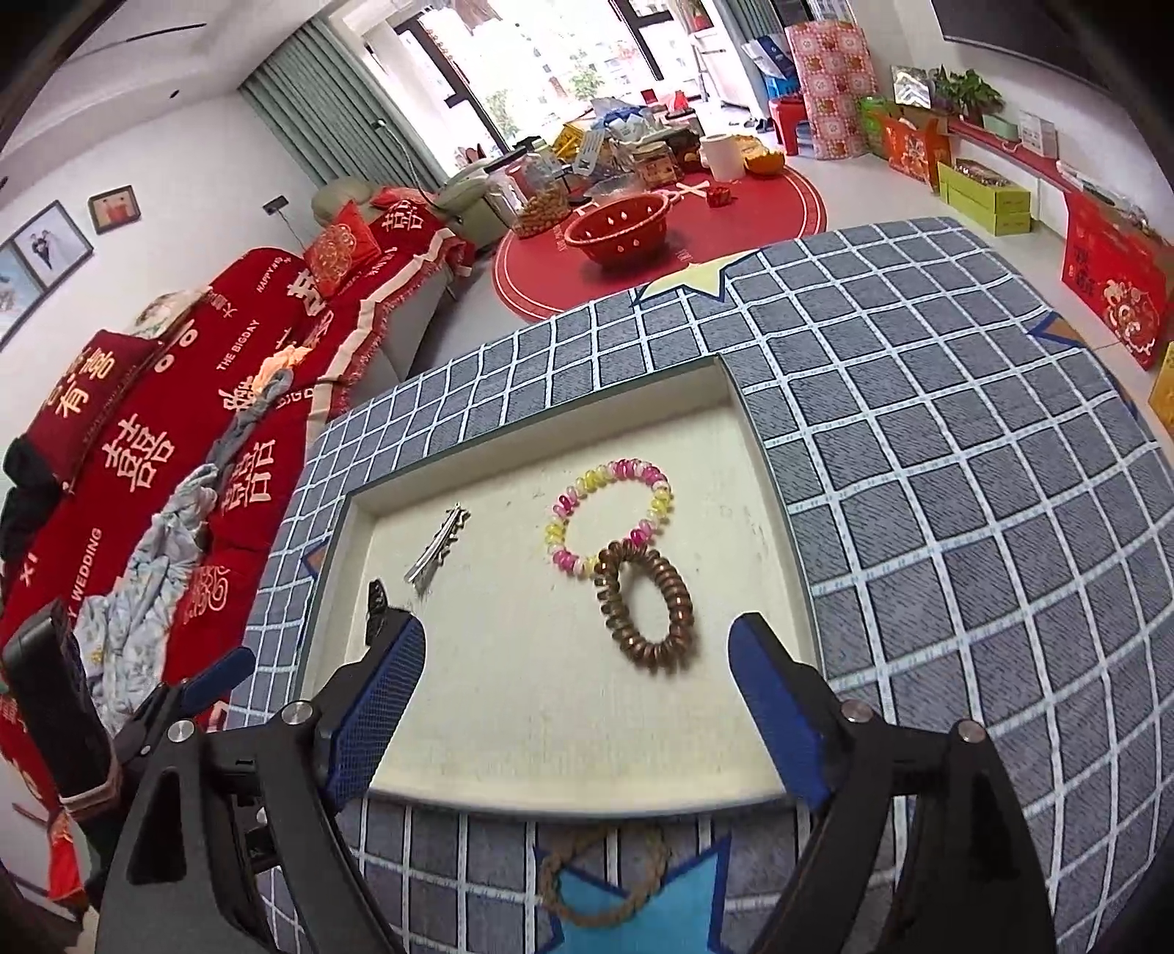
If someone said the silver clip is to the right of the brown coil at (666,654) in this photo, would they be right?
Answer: No.
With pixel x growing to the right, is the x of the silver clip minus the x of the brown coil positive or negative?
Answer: Negative.
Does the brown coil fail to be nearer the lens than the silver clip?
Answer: No.
